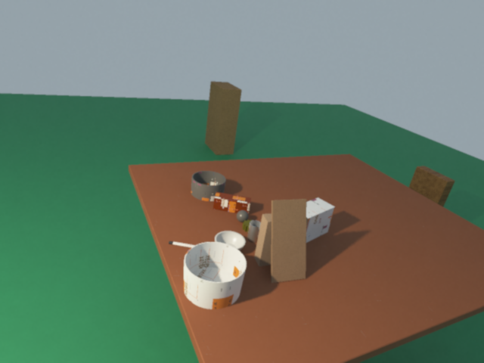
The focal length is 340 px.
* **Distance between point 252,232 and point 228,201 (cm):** 19
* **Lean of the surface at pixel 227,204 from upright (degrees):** 0
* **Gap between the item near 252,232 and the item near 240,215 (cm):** 7
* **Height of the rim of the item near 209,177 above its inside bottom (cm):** 6
